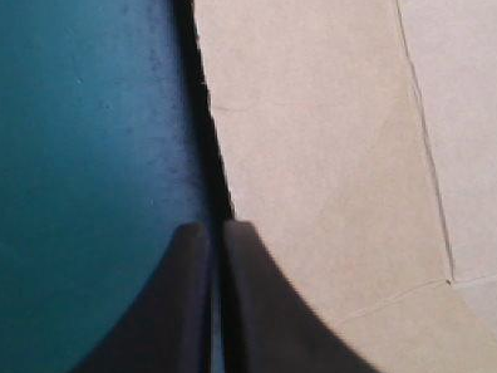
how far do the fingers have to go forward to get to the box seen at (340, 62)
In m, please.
about 0.148 meters
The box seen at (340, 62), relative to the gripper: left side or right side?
right
